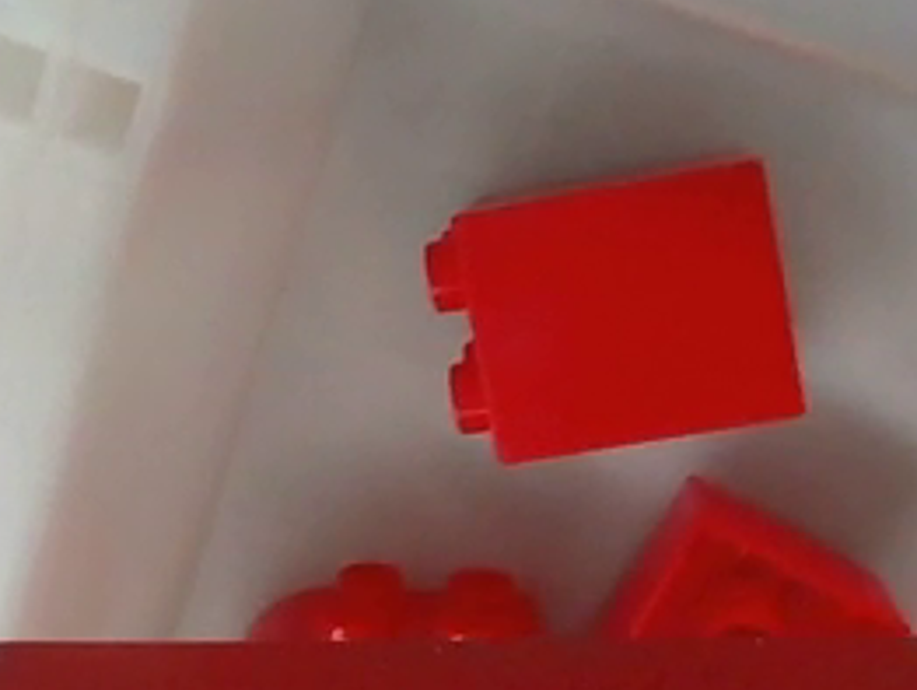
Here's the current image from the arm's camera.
**The red lego @ (624,299): how wide?**
3.8 cm.

**Tell me how far into the scene the red lego @ (624,299) sits, measured from the camera.**
16.6 cm.

